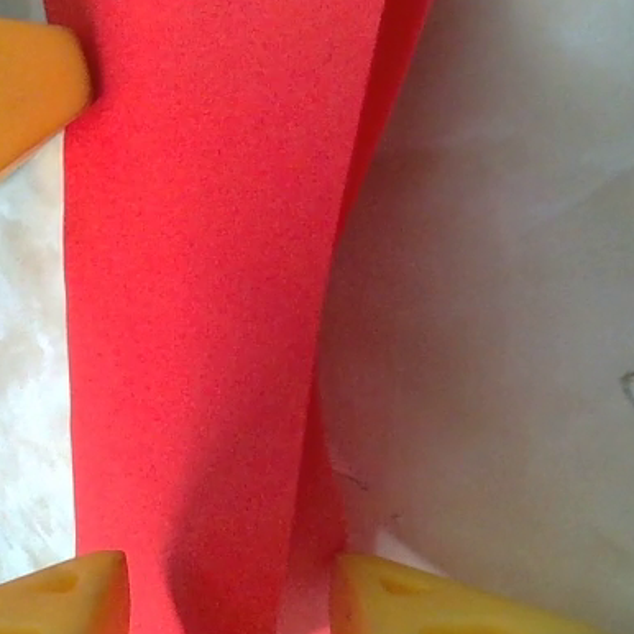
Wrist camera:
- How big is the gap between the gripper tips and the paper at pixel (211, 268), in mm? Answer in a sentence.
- The Euclidean distance from the gripper fingertips to the paper at pixel (211, 268) is 52 mm.
